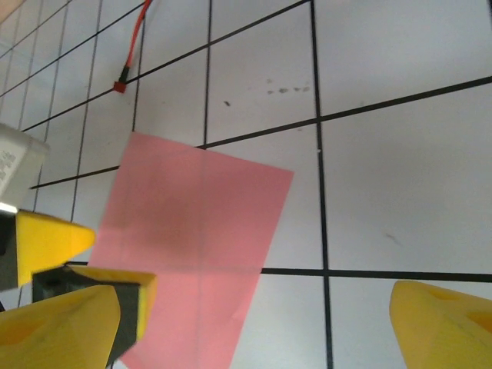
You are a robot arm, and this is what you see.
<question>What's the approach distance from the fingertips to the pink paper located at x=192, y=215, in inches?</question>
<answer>5.7 in</answer>
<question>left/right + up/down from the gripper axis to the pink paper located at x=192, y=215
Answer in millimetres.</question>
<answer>46 mm to the left and 60 mm down</answer>
